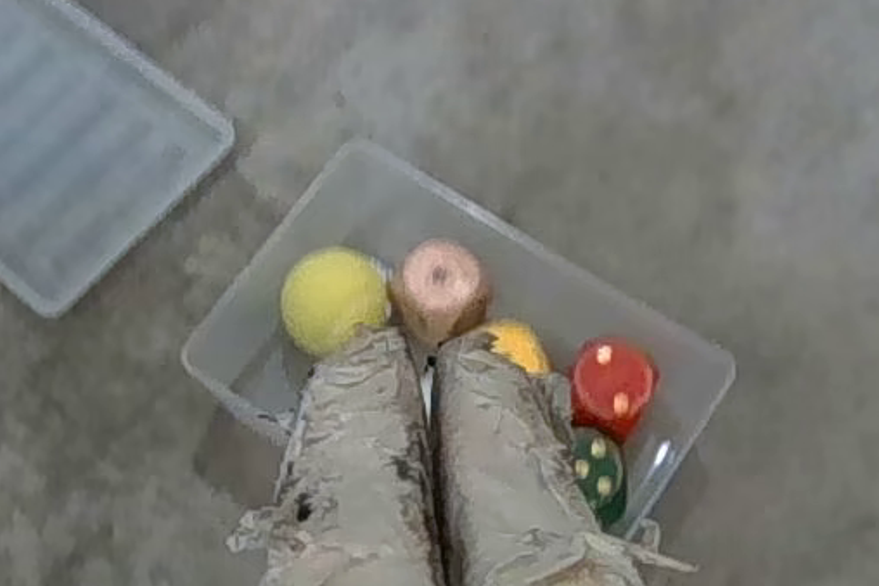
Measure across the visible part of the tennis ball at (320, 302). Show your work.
Real size: about 6.5 cm
Endpoints: (284, 323), (381, 270)
Size in pixels = sqrt((381 - 284)^2 + (323 - 270)^2) = 111 px
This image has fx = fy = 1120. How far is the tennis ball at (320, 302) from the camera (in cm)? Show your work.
Distance = focal length * real size / size in pixels = 1120 * 6.5 / 111 = 65.6 cm
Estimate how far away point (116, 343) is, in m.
0.71
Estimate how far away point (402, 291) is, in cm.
65.5
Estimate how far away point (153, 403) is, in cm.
69.6
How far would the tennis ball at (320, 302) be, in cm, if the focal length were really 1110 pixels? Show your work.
Distance = focal length * real size / size in pixels = 1110 * 6.5 / 111 = 65.0 cm
